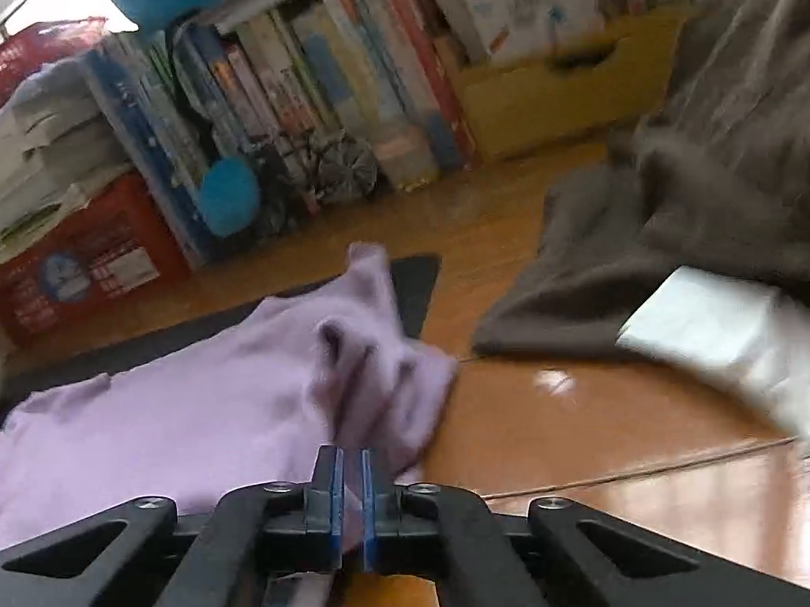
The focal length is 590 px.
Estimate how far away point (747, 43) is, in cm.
21.3
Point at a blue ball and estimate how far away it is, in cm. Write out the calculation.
Pixel: (228, 192)
Edge pixels: (199, 211), (257, 182)
Span in the image = √((257 − 199)² + (211 − 182)²) = 65 px
Real span ≈ 7.0 cm
Distance from the camera = focal length × real span / span in the image = 590 × 7.0 / 65 = 63.5 cm
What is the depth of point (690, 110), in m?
0.261
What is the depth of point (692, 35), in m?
0.255
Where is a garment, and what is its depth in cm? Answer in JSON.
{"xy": [803, 156], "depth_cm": 17.8}
